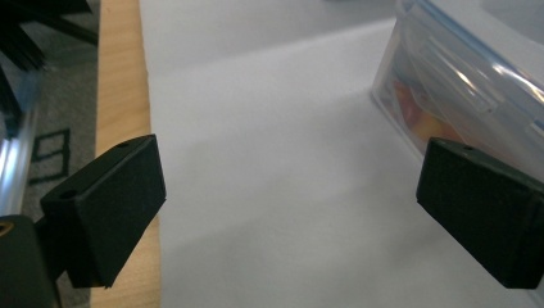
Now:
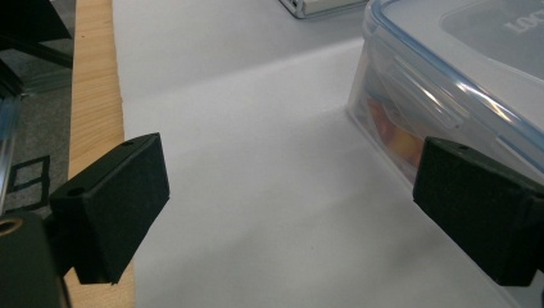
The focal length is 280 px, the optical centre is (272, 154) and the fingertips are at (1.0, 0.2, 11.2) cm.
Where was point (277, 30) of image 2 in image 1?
[304, 9]
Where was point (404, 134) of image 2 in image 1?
[431, 118]
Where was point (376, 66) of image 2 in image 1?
[408, 46]
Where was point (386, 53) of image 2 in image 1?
[420, 33]
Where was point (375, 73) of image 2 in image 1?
[405, 55]
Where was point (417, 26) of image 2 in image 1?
[455, 6]
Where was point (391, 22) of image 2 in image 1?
[429, 1]
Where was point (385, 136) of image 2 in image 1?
[410, 120]
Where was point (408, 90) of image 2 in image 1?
[440, 72]
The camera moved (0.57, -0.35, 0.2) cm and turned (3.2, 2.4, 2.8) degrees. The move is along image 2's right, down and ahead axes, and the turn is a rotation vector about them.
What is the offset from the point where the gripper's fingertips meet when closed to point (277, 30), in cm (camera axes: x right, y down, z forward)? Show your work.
Match in image 1: (304, 9)
Lens distortion: small
Corrected for the turn = (304, 9) rotated by (-3.2, -2.4, -2.8) degrees = (285, 28)
Shift in x = 285 - 277 = 8 px, too small to triangulate
Depth by eye ≈ 22.8 cm
Right of the camera = (x - centre x) · depth / focal length = (277 - 272) · 22.8 / 280 = 0.4 cm
Down from the camera = (y - centre y) · depth / focal length = (30 - 154) · 22.8 / 280 = -10.1 cm
From the fingertips = (right, down, depth) - fingertips = (0.4, -10.1, 22.8) - (1.0, 0.2, 11.2) = (-0.6, -10.3, 11.6) cm
Is that point where the fingertips would close? no
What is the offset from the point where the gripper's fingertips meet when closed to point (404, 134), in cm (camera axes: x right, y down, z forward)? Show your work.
Match in image 1: (431, 118)
Lens distortion: small
Corrected for the turn = (431, 118) rotated by (-3.2, -2.4, -2.8) degrees = (413, 127)
Shift in x = 413 - 404 = 9 px, too small to triangulate
Depth by eye ≈ 14.0 cm
Right of the camera = (x - centre x) · depth / focal length = (404 - 272) · 14.0 / 280 = 6.6 cm
Down from the camera = (y - centre y) · depth / focal length = (134 - 154) · 14.0 / 280 = -1.0 cm
From the fingertips = (right, down, depth) - fingertips = (6.6, -1.0, 14.0) - (1.0, 0.2, 11.2) = (5.6, -1.2, 2.8) cm
Is that point where the fingertips would close? no
